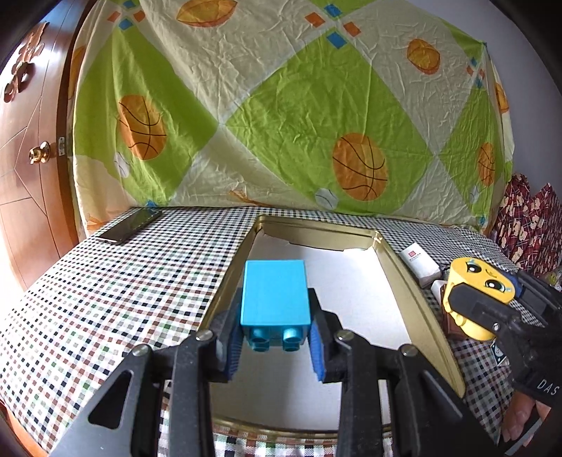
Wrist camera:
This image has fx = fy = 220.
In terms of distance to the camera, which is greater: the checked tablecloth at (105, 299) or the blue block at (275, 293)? The checked tablecloth.
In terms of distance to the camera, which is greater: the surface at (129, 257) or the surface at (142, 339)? The surface at (129, 257).
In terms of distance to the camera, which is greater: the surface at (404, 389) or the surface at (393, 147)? The surface at (393, 147).
